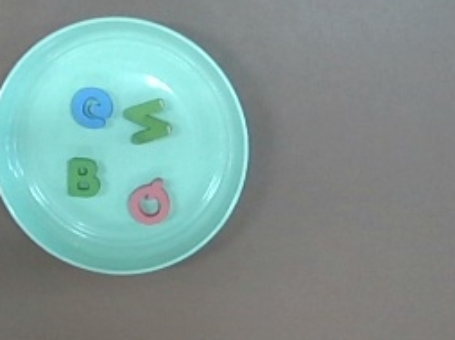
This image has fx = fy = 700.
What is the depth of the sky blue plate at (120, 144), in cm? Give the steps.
True span ≈ 19.7 cm
Opposite edges: (119, 18), (119, 272)
Apparent span = 272 − 18 = 254 px
Distance = focal length × true span / apparent span = 700 × 19.7 / 254 = 54.3 cm
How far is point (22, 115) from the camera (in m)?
0.538
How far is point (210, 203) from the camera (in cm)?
55.1
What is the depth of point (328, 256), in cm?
57.1
